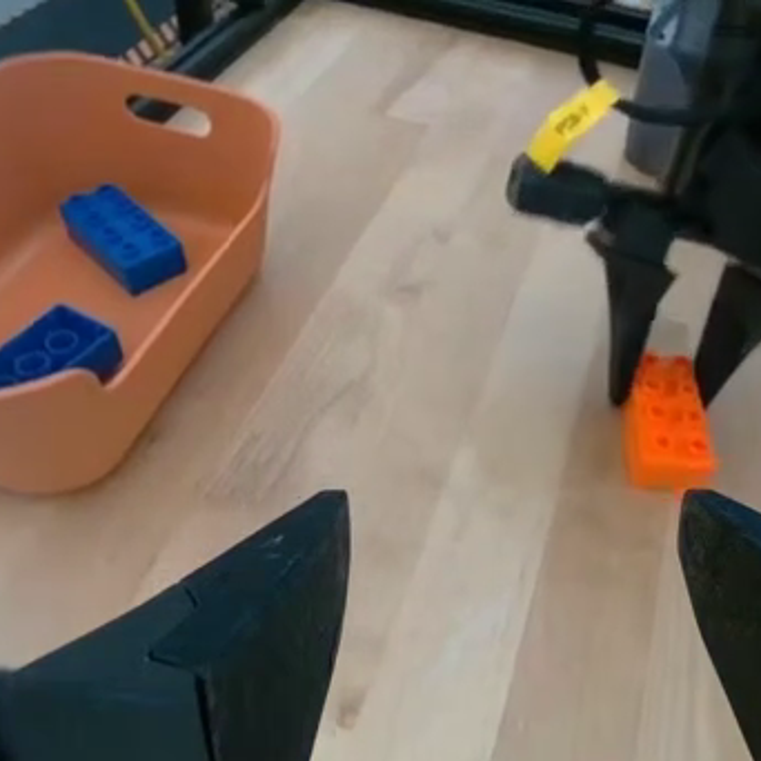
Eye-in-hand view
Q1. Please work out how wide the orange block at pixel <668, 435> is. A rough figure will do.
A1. 34 millimeters

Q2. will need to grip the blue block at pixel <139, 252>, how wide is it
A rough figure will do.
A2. 35 millimeters

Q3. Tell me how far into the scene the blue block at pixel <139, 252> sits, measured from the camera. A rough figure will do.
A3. 350 millimeters

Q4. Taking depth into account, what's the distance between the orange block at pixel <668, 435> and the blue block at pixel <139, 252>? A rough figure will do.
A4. 264 millimeters

